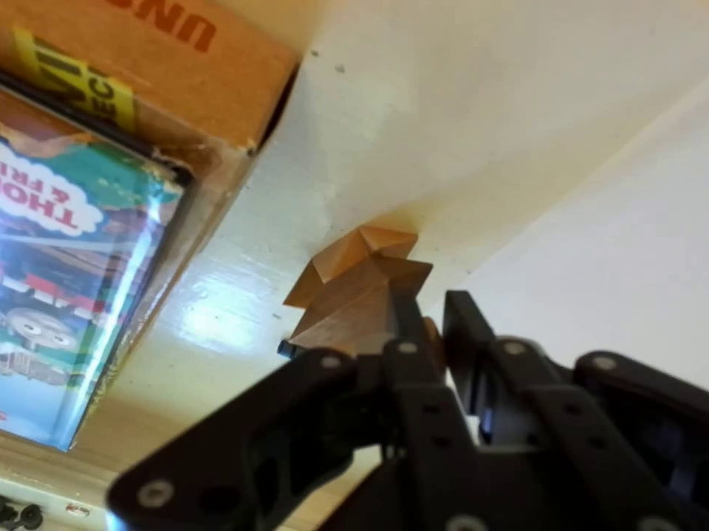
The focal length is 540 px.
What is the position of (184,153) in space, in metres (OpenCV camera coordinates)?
(-0.046, -0.030, 0.143)

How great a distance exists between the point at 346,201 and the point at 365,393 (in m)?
0.113

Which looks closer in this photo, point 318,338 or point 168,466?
point 168,466

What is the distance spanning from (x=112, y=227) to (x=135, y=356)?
0.219 meters

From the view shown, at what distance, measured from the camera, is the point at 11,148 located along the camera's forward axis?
137mm

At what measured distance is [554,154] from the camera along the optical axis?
18.9 centimetres

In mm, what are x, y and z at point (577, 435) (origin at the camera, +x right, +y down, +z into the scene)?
(37, 28, 92)

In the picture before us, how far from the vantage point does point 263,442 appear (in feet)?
0.311

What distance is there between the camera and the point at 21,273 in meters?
0.181

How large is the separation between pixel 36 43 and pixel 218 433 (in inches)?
3.90

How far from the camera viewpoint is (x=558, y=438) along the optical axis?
91 millimetres

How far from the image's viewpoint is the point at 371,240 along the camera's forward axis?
0.718ft

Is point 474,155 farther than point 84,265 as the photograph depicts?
Yes

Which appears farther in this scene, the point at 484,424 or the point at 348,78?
the point at 348,78

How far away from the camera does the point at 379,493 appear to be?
0.086 m

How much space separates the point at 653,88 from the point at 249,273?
0.182 meters

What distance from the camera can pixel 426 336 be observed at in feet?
0.448

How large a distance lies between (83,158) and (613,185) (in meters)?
0.171

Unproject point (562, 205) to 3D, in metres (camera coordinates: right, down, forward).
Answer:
(0.077, -0.022, 0.206)

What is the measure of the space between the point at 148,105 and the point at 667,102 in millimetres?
151

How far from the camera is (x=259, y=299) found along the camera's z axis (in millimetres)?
280

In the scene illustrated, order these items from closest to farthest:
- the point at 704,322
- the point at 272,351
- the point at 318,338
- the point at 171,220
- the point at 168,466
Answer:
the point at 168,466 → the point at 171,220 → the point at 318,338 → the point at 704,322 → the point at 272,351

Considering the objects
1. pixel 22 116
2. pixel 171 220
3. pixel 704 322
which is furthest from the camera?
pixel 704 322
